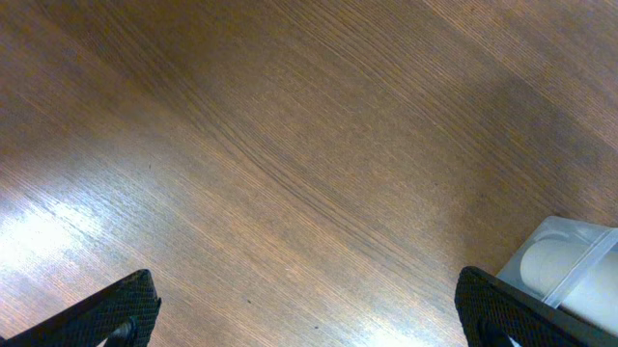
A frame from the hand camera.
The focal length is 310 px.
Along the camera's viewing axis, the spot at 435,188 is 37.0 centimeters out.
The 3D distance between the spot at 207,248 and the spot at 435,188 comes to 28.6 centimeters.
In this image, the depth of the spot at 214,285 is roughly 39.2 centimeters.
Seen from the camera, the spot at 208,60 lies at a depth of 36.8 centimeters.
